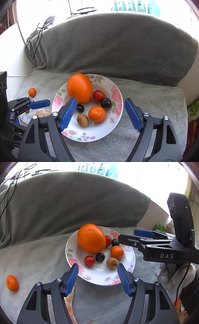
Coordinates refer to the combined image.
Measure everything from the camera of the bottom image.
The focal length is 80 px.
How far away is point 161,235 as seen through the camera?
128 millimetres

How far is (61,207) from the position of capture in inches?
7.45

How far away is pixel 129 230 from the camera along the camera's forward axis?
33.2cm

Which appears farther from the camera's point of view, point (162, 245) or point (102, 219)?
point (102, 219)

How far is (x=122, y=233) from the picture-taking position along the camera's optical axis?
29.9cm

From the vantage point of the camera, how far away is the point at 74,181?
14.6 cm

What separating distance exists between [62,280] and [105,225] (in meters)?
0.281

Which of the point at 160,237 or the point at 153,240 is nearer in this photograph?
the point at 153,240

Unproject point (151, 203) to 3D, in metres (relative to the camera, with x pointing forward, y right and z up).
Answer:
(0.331, 0.323, 0.248)

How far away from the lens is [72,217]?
23.2 centimetres

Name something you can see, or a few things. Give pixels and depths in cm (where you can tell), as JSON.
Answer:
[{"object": "loose mandarin", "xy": [12, 282]}, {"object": "brown fruit", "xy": [112, 263], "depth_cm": 17.0}, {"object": "green carton", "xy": [159, 226], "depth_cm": 52.7}, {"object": "flowered white plate", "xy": [131, 261], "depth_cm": 18.3}]

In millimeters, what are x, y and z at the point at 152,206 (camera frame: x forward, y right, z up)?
(350, 353, 249)

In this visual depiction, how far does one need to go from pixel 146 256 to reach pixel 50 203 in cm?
24.9

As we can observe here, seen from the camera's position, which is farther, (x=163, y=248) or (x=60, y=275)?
(x=60, y=275)

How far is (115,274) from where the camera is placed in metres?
0.160

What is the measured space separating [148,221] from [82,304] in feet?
2.022

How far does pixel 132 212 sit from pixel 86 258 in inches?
11.96

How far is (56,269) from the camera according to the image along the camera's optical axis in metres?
0.152
